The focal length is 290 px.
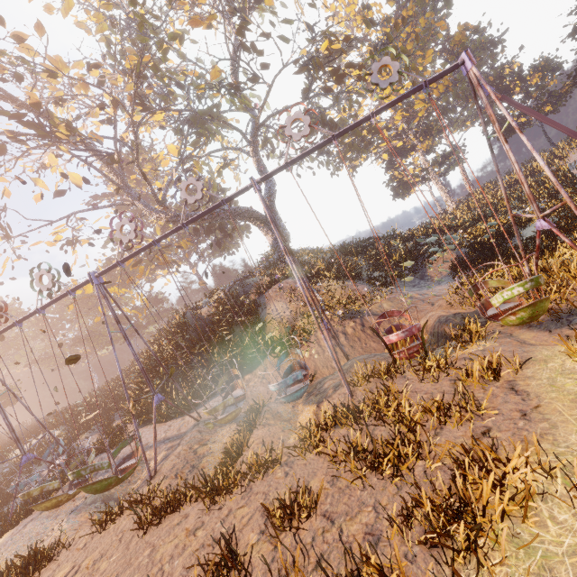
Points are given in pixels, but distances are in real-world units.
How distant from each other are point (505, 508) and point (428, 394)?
2794 millimetres

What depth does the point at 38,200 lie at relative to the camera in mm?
20406

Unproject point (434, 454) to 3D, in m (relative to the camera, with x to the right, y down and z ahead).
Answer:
(2.11, 2.41, 4.18)

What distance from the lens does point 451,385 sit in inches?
217

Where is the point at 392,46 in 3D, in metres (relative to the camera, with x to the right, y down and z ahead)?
(7.40, -17.20, 20.50)

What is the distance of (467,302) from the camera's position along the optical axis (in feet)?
32.2

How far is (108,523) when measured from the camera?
6.73 meters

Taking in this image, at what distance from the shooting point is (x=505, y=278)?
31.3 feet

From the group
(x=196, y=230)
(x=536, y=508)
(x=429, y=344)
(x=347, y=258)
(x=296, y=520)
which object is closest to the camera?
(x=536, y=508)

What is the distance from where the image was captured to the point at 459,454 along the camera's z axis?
3.98m

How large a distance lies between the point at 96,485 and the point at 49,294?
6.05 m

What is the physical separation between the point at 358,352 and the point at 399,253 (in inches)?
370

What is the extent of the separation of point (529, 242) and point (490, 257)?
5.68 feet

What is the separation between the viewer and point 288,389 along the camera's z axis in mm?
9352

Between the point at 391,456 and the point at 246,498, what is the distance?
2785 mm

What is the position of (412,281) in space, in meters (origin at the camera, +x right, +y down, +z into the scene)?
(6.94, -0.38, 16.14)

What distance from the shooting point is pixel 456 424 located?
454 cm

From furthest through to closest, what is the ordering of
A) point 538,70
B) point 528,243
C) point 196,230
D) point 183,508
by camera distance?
point 538,70 > point 196,230 > point 528,243 > point 183,508

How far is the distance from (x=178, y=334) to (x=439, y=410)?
14.3 metres

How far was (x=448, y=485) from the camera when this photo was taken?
143 inches

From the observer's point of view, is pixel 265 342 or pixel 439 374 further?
pixel 265 342

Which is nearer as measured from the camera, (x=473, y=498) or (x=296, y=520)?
(x=473, y=498)
